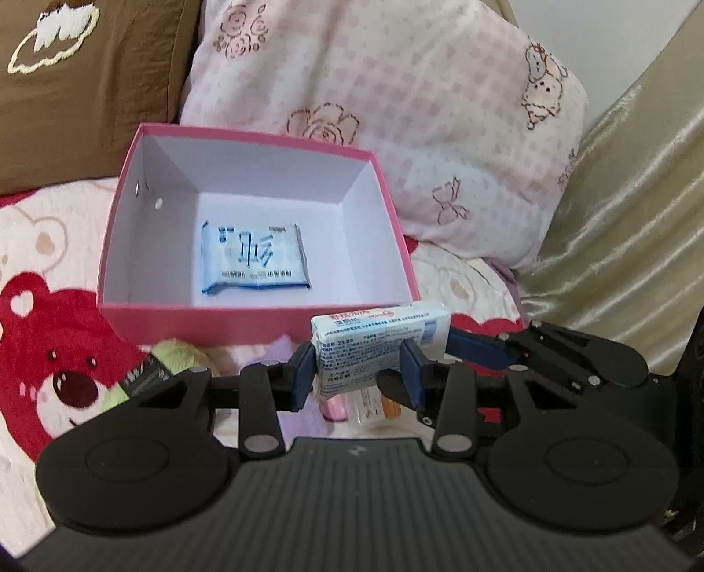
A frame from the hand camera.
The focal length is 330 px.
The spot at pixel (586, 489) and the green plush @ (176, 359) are 26.7 centimeters apart.
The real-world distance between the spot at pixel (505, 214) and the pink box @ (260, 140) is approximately 37.5 centimeters.
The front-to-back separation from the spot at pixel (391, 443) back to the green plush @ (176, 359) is 16.8 centimeters.
